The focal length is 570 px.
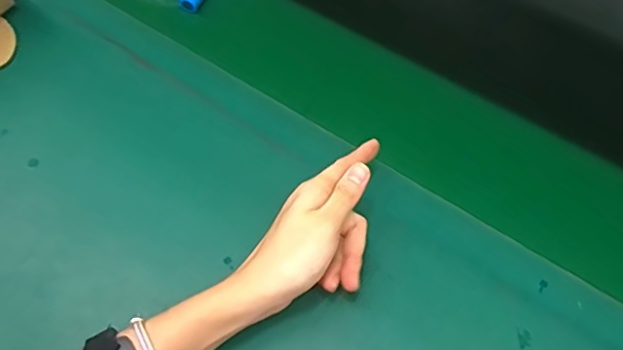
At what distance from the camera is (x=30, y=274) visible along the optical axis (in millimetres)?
467

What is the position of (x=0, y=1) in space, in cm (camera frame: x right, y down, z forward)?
(-33.0, -18.5, 64.6)

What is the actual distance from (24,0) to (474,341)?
0.605 metres

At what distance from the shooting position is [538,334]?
41.5 centimetres

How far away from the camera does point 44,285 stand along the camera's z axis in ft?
1.516

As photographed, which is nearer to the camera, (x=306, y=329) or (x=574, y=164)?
(x=306, y=329)

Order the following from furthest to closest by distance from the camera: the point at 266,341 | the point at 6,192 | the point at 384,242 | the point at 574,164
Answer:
the point at 574,164
the point at 6,192
the point at 384,242
the point at 266,341

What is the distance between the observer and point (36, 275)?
467 mm

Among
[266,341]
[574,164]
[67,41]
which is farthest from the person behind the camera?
[574,164]

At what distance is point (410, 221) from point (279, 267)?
14.3 centimetres

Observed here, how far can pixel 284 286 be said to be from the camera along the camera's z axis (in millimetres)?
382

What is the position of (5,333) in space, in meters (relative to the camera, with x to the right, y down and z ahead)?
(-0.225, 0.118, 0.439)

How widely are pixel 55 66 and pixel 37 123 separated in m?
0.071

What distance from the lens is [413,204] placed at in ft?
1.581

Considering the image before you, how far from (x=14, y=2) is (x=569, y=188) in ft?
2.436

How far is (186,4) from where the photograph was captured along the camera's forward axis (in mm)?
626

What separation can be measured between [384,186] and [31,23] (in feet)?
1.390

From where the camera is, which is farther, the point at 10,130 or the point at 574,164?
the point at 574,164

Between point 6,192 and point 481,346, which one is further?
point 6,192

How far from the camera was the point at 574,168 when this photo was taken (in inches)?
30.56

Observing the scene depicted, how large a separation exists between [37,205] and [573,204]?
0.674 meters

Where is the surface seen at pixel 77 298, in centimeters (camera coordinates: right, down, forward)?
(-18.0, 9.7, 45.8)

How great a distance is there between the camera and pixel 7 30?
636 mm
